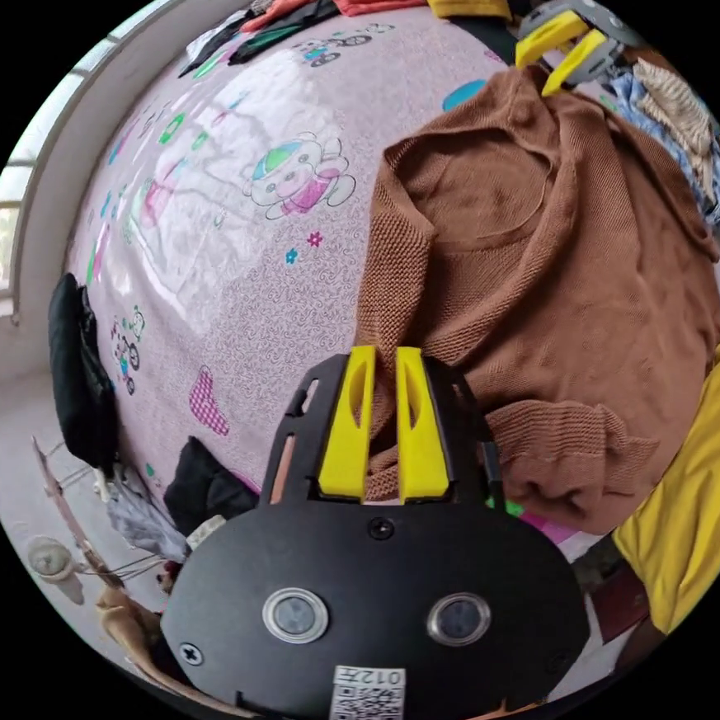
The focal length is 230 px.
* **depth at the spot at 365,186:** 0.18m
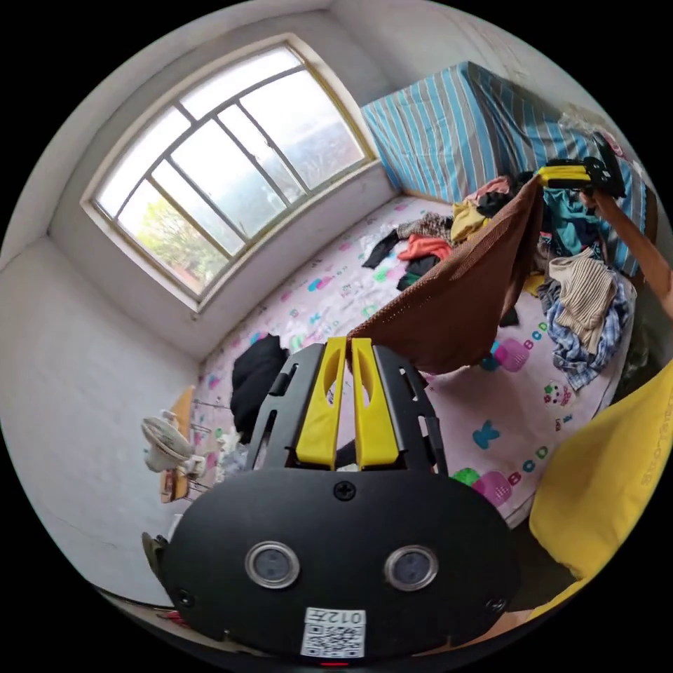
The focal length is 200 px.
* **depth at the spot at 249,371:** 1.18m
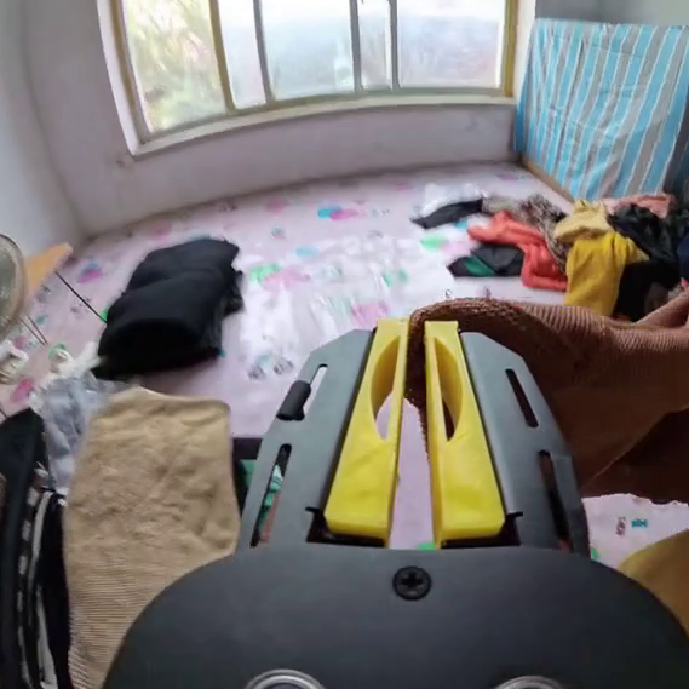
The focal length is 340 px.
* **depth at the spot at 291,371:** 0.95m
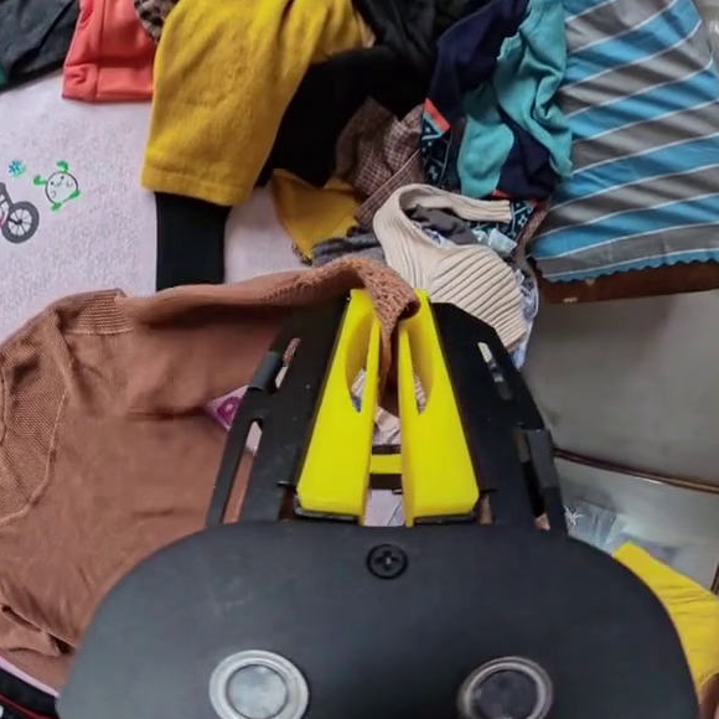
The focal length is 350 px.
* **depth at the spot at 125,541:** 0.37m
